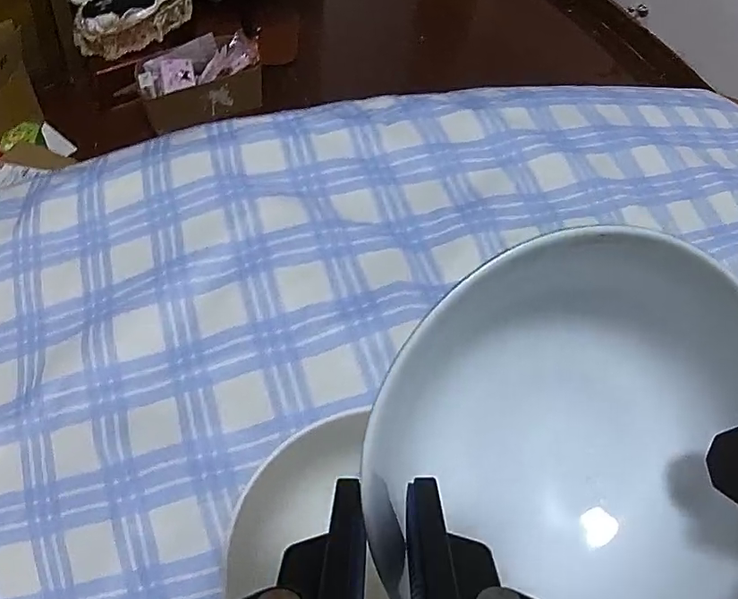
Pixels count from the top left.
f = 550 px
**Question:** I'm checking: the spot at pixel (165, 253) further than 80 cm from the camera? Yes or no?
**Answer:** no

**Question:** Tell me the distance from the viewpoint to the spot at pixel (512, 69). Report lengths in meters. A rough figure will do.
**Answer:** 1.31 m.

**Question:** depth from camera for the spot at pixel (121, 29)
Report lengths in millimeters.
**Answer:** About 933 mm.

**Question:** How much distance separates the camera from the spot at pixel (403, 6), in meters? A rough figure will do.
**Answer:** It's 1.43 m away.

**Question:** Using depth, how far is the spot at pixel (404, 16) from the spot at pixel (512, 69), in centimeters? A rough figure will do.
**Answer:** Around 34 cm, point to point.

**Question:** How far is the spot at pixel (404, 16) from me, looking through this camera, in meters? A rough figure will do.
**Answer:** Around 1.40 m.

